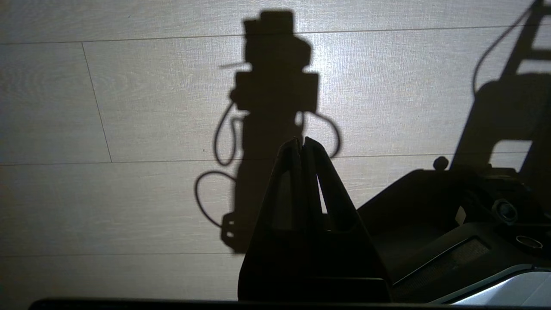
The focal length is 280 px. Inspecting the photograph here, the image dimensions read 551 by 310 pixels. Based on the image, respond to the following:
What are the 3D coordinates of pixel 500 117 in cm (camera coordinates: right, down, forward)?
(36.5, -6.5, 45.0)

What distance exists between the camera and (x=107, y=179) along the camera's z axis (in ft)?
1.647

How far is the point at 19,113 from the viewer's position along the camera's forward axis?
0.465 metres

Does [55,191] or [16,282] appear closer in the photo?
[55,191]

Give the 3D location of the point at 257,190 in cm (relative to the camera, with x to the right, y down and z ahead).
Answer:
(-3.3, 5.9, 50.3)

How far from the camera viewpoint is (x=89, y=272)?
1.911ft

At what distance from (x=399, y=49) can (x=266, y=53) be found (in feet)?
0.656

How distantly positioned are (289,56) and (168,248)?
16.76 inches

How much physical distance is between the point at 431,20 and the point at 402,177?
0.816ft

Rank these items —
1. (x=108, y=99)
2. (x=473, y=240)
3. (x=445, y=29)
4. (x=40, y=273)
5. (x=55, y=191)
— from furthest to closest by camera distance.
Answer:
1. (x=40, y=273)
2. (x=55, y=191)
3. (x=108, y=99)
4. (x=445, y=29)
5. (x=473, y=240)

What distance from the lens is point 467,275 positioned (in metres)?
0.277

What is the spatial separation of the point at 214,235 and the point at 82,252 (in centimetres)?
27.8

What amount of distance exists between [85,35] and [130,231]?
35.0 cm

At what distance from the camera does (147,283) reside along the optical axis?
0.587 m

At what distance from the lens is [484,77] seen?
16.91 inches

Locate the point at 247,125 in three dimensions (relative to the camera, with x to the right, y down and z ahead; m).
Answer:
(-0.045, -0.054, 0.462)

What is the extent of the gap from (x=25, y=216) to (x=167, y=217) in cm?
27.9

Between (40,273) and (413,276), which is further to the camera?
(40,273)

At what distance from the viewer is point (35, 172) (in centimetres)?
50.2

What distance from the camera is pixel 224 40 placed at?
41.9cm

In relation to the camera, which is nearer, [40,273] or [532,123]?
[532,123]

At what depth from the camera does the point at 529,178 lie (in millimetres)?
484

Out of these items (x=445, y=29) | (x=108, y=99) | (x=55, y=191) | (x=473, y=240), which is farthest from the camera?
(x=55, y=191)
